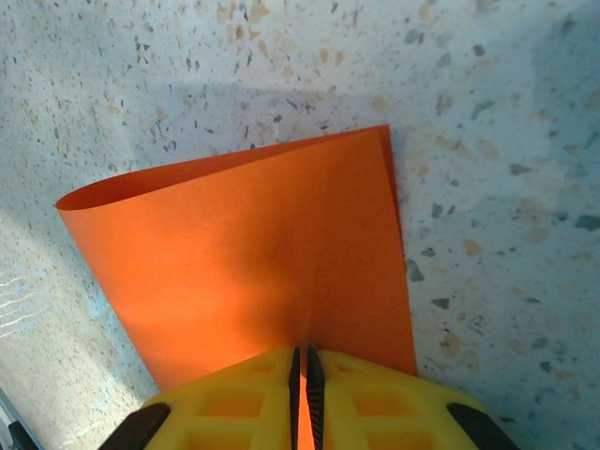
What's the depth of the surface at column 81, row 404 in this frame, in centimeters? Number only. 24.7
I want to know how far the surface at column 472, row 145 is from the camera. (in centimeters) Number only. 5.7
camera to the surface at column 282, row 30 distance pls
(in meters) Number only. 0.072
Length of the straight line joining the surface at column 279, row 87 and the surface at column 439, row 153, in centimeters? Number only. 3.6
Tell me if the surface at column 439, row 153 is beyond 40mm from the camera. Yep
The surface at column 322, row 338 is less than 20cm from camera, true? Yep
